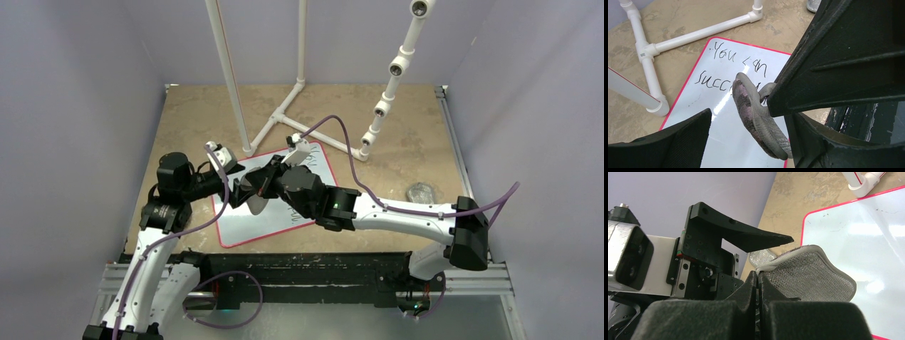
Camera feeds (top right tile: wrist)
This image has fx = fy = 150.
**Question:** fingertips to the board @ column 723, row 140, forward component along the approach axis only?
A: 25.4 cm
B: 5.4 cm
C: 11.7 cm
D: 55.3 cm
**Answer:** B

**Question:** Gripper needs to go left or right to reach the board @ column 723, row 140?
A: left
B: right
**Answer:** A

